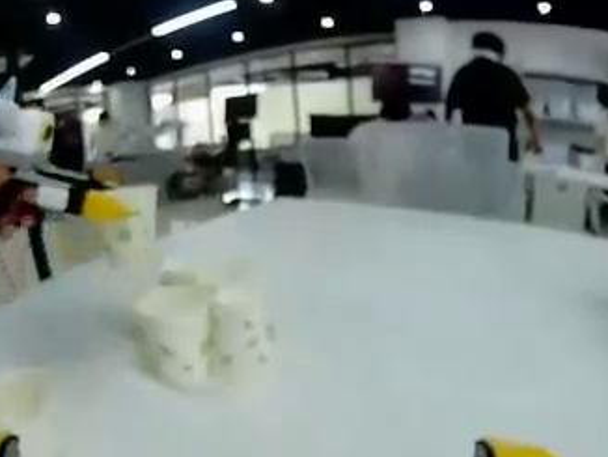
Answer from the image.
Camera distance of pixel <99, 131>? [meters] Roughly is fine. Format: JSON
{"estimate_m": 5.0}

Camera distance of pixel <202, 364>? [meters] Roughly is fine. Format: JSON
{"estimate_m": 0.4}

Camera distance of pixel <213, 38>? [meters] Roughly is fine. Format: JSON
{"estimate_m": 5.3}

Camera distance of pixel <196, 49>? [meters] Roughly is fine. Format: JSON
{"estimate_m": 5.2}

